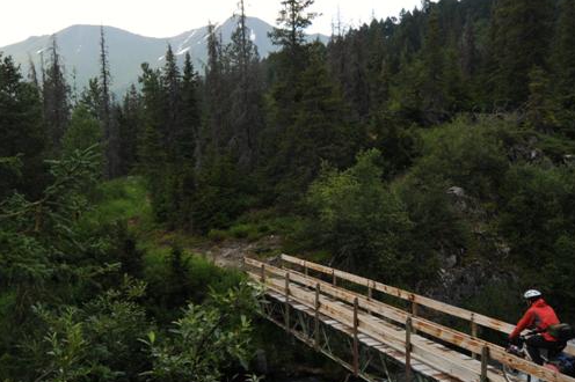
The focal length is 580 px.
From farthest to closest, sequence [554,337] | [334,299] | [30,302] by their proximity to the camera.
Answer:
[334,299] → [554,337] → [30,302]

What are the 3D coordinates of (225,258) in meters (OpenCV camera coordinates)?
(-3.02, 3.32, 28.32)

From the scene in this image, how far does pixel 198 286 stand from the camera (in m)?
22.9

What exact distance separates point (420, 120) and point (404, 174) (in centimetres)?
1032

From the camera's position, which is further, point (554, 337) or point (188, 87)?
point (188, 87)

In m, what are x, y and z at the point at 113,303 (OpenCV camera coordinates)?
(-1.52, 0.99, 5.06)

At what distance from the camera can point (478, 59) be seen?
61.4 meters

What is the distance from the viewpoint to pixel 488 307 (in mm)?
23437

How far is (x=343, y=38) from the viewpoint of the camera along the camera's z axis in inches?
2468

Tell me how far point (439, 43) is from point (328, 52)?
13619 millimetres

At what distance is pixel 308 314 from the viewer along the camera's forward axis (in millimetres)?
16562

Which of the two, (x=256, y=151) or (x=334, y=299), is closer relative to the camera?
(x=334, y=299)

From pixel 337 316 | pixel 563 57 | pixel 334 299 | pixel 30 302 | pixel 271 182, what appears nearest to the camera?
pixel 30 302

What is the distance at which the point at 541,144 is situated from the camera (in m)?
33.0

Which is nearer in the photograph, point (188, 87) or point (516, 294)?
point (516, 294)

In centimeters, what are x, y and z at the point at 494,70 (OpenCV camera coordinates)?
(1743, -1020, 4850)

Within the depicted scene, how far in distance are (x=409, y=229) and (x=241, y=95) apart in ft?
66.9

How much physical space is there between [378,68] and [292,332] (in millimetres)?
51684

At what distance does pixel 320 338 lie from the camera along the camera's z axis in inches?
759

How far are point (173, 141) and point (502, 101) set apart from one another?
26.6 m

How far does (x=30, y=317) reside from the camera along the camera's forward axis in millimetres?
5376

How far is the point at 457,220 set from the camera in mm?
25751

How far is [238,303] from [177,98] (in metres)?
49.1
